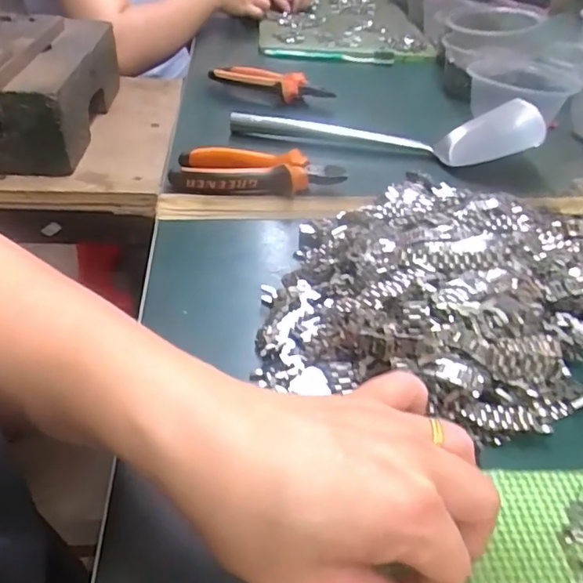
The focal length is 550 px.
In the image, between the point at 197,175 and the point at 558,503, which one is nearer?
the point at 558,503

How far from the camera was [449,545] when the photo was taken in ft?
0.596

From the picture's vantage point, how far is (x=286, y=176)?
1.559ft

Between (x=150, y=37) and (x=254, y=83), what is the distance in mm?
319

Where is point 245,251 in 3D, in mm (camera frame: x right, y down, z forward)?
(-35, -31, 422)

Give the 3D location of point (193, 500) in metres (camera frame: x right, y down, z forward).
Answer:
(-0.032, 0.068, 0.179)

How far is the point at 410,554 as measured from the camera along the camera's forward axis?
0.175 meters

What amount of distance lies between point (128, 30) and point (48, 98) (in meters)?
0.429

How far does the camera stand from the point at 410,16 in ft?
3.230

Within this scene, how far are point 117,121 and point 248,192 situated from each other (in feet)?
0.831

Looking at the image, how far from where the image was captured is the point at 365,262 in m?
0.362

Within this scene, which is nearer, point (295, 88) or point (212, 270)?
point (212, 270)

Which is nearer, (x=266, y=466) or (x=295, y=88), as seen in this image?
(x=266, y=466)

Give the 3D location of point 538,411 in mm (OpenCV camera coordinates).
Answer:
(135, 66, 301)

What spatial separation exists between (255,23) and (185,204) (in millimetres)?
614

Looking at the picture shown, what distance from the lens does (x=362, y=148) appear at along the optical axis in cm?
57.5

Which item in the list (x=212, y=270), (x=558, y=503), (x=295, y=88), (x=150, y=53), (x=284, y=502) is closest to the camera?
(x=284, y=502)

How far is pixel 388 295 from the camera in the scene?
0.329 meters

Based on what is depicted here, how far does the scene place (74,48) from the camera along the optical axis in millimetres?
572

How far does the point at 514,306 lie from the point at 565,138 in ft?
1.253

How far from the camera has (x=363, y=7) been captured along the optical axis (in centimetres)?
105.8

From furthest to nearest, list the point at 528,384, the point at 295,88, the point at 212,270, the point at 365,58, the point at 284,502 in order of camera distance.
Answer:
the point at 365,58 → the point at 295,88 → the point at 212,270 → the point at 528,384 → the point at 284,502

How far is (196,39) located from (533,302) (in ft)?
2.449
